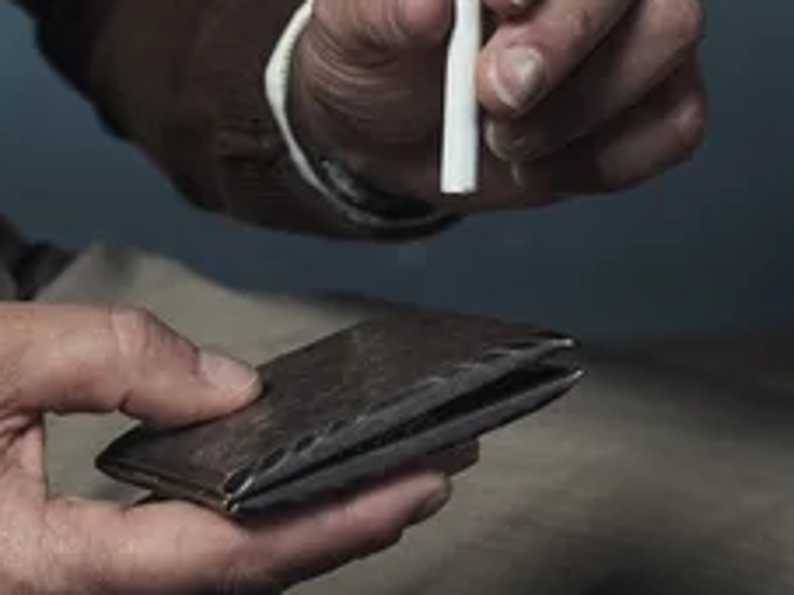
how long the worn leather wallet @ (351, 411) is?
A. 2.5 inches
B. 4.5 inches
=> B.
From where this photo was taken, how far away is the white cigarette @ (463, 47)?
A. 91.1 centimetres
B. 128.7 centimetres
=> B.
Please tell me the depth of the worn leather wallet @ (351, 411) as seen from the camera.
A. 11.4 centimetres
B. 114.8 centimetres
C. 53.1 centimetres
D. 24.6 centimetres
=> B.
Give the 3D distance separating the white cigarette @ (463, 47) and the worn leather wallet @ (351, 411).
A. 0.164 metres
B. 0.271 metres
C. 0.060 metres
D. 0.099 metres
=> A.
